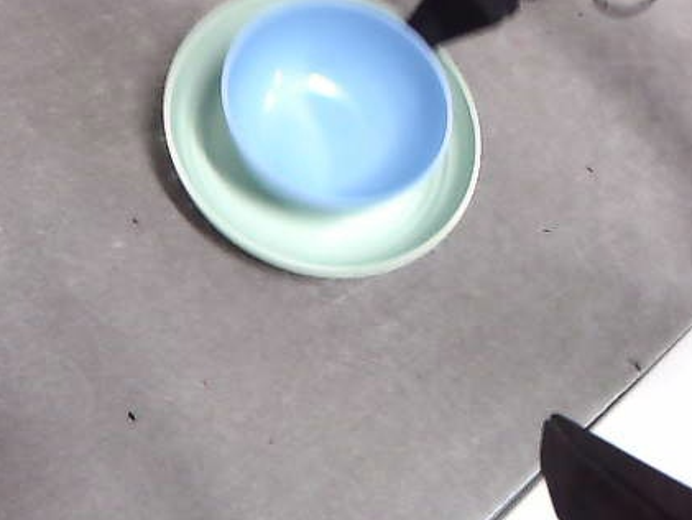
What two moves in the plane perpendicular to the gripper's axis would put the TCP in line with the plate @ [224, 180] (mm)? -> 29 millimeters to the left, then 45 millimeters down.
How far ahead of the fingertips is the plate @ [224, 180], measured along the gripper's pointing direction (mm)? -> About 350 millimeters.
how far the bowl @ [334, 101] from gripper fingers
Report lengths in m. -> About 0.42 meters.
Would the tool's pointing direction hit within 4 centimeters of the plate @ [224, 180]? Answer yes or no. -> No.
